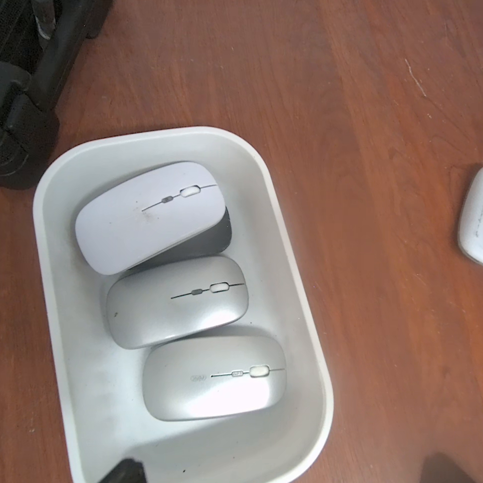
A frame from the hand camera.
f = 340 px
(1) For the silver-white mouse at pixel [169, 301] to stay on its side of the gripper but get farther away, must it move right or left in the camera's view?
Solution: left
(2) Using clock directions with 12 straight ahead, is the white mouse at pixel [166, 206] nearer 3 o'clock or 9 o'clock for someone behind the camera facing the same way?
Solution: 9 o'clock
